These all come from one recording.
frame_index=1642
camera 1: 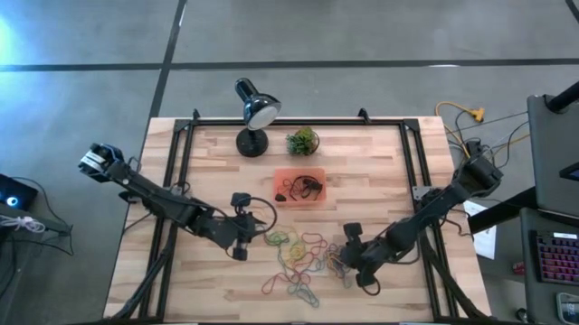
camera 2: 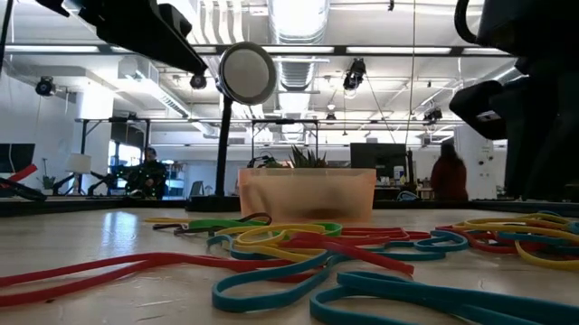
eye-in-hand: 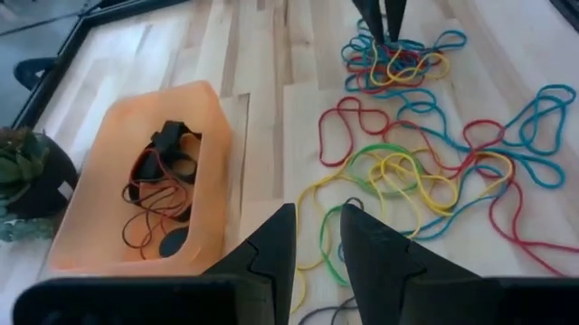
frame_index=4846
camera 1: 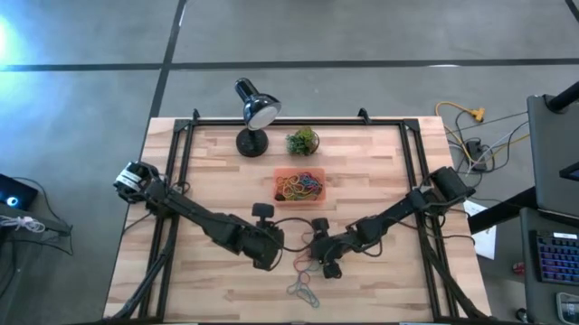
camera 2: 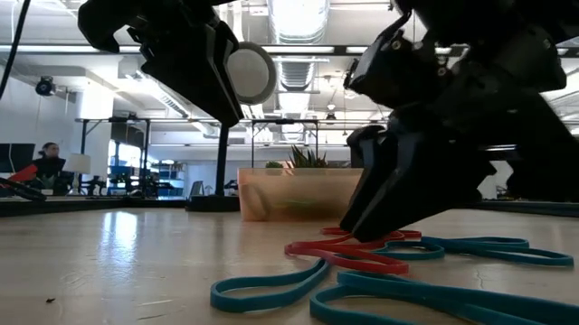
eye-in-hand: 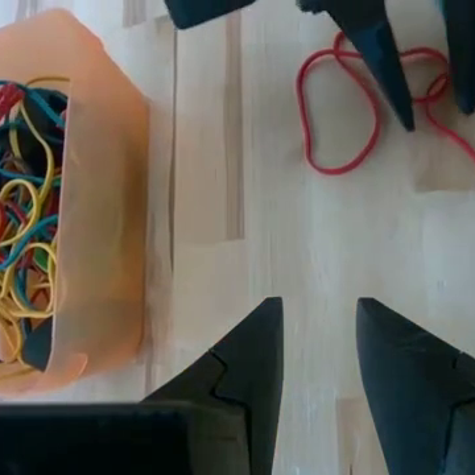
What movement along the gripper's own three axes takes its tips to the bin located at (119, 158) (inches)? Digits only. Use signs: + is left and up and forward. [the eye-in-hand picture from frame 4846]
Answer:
[3.9, 0.7, 5.3]
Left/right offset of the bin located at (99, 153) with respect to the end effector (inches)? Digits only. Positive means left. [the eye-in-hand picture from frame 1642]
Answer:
8.1
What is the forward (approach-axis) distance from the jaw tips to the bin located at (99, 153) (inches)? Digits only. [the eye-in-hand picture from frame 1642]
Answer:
7.2
